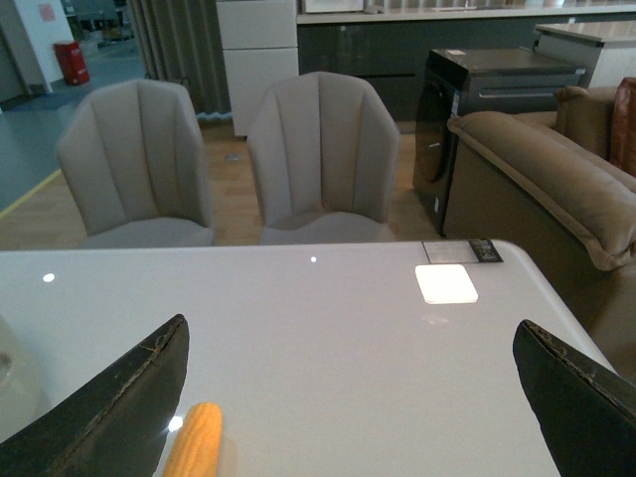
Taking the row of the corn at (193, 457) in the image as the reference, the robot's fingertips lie above it.
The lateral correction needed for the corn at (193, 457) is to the left.
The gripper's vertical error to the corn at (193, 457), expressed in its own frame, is 290 millimetres down.
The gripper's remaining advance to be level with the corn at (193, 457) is 142 millimetres.
